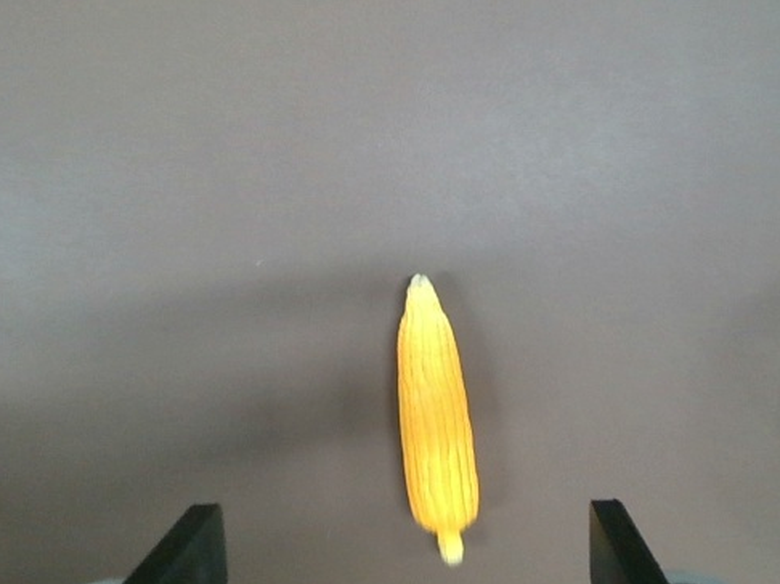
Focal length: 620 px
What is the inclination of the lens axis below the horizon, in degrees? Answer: 81 deg
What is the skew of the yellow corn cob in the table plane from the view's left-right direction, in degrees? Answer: 84 deg
